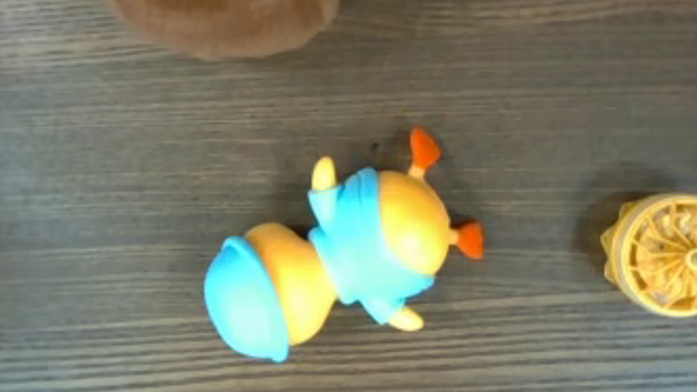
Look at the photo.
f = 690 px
Find the distance between the spot at (645, 277) and the camera. In millimetres, please. Leave out the unit. 285
Give me the range from the camera to the spot at (655, 79). In millimetres, please. Leave out the unit. 307
Need depth of the spot at (127, 310) from the camera. In millimetres, please. Leave out the unit. 306
Taking depth into account, what's the distance between the spot at (127, 310) and the spot at (645, 277) in millimetres? Leave out the unit. 224
Please determine how far apart the spot at (108, 13) and the spot at (687, 327) are. In millimetres, please. Leave out the unit. 294
